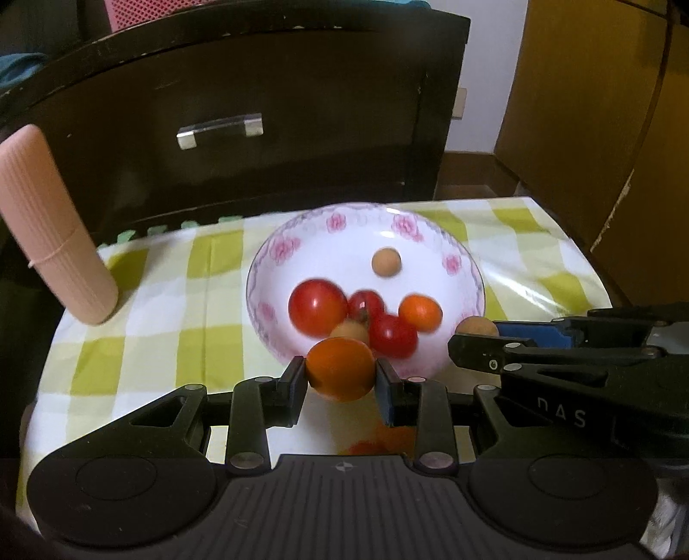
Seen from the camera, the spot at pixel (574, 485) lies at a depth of 43 millimetres.
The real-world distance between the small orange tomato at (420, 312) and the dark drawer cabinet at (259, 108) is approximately 262 millimetres.
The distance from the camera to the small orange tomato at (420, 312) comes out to 225 millimetres.
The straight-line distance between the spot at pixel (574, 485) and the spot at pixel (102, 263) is 335 millimetres.
